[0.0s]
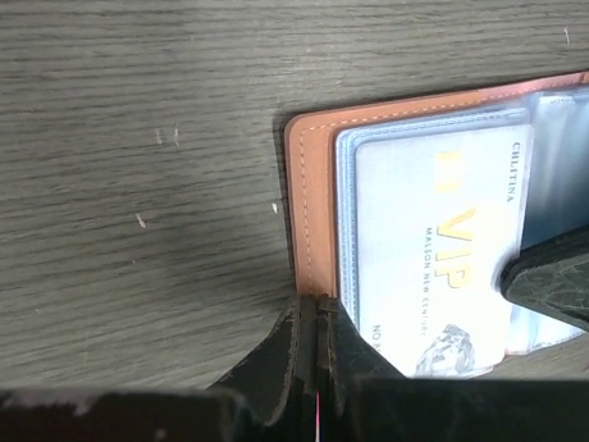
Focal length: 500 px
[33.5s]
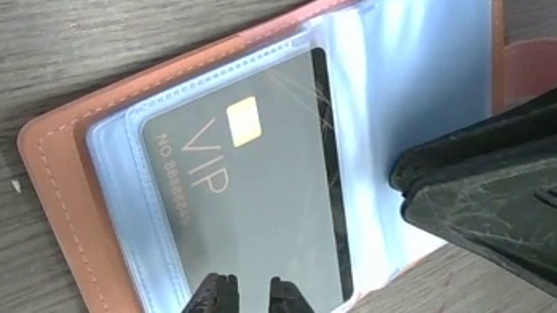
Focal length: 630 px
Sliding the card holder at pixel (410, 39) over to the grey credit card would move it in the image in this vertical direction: down.
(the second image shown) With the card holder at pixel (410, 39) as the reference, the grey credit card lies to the left in the picture.
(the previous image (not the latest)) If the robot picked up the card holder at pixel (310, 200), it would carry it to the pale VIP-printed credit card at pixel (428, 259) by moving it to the right in the frame.
